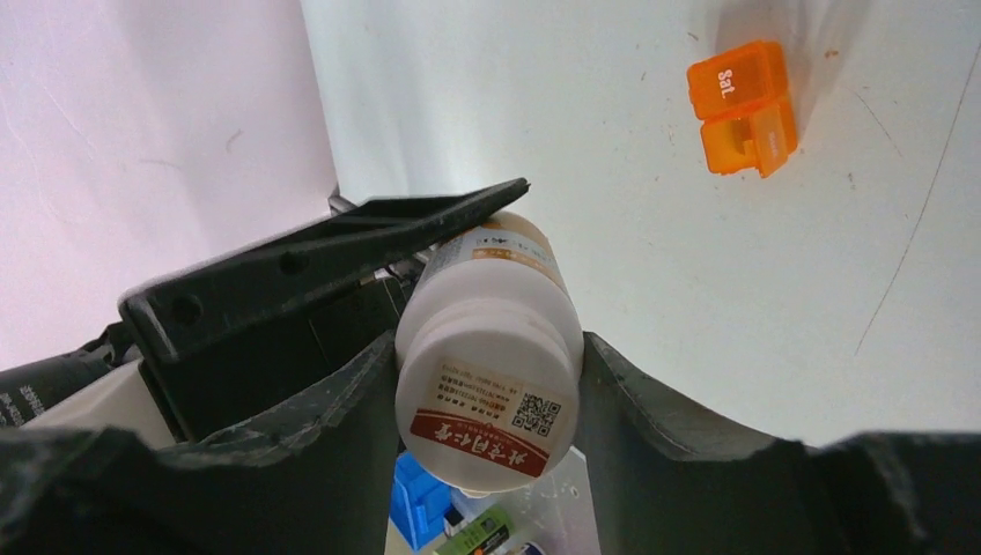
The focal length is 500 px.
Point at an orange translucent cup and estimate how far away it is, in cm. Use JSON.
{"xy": [743, 106], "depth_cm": 24.0}
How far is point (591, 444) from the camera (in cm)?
12.6
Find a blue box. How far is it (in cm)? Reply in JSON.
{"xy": [422, 497], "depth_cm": 80.3}
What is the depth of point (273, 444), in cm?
6.5
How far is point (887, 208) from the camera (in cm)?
22.8
